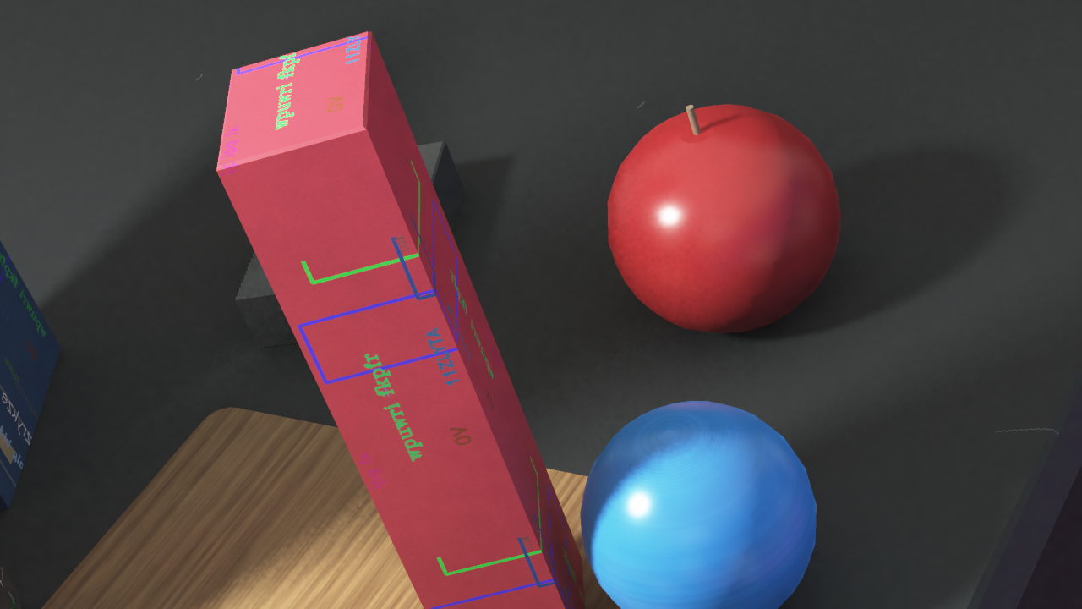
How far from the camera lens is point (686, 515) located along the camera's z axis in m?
0.556

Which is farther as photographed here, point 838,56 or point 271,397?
point 838,56

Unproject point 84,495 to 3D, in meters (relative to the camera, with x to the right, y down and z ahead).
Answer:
(-0.162, 0.068, 0.740)

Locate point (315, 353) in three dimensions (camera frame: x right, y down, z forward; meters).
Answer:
(-0.057, 0.012, 0.528)

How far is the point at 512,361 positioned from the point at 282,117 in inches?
9.47

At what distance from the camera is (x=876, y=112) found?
2.558 feet

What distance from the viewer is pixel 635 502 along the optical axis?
1.846 ft

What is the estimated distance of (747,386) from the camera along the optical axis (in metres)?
0.681

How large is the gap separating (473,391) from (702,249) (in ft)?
0.477

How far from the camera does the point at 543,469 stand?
2.007 feet

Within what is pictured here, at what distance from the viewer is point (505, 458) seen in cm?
55.6

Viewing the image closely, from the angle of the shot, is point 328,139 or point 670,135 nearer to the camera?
point 328,139

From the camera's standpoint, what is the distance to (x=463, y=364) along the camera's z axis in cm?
53.2

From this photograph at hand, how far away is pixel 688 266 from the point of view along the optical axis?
66.3 centimetres

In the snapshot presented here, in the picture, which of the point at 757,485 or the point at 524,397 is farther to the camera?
the point at 524,397

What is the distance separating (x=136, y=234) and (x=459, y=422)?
1.183 feet

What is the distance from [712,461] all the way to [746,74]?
29.9 cm

